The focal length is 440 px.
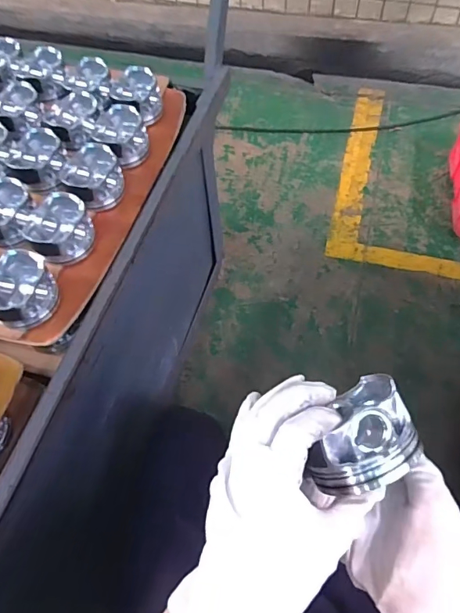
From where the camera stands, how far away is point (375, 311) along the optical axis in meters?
1.279

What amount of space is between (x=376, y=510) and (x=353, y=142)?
153.8 centimetres

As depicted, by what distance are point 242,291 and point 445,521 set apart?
1.063m

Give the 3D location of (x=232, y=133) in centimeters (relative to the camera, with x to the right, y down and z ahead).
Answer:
(1.2, -66.7, 168.3)

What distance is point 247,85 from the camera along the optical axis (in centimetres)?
180.2

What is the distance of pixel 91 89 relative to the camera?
0.683m

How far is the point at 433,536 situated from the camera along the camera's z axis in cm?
29.0

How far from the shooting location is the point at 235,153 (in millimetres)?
1633

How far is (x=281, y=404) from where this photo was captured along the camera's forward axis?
0.284m

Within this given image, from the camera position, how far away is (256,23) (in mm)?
1933

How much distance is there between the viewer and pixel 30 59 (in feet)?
2.416

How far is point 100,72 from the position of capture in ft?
2.341

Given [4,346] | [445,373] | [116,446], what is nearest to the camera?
[4,346]

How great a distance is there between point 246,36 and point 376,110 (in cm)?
73.2

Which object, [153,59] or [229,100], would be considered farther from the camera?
[153,59]

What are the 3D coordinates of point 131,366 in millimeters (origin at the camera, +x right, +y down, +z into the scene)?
(-160, 97, 721)

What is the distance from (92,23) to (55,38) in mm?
239

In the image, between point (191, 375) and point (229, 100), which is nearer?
point (191, 375)

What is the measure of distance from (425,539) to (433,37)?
2.028m

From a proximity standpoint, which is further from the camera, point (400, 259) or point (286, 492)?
point (400, 259)

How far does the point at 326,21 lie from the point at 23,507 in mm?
2098

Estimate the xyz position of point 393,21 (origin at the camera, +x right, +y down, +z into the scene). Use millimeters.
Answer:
(681, -1184, 1785)

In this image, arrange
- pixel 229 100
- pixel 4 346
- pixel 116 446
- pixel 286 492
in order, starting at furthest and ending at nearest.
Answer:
pixel 229 100, pixel 116 446, pixel 4 346, pixel 286 492
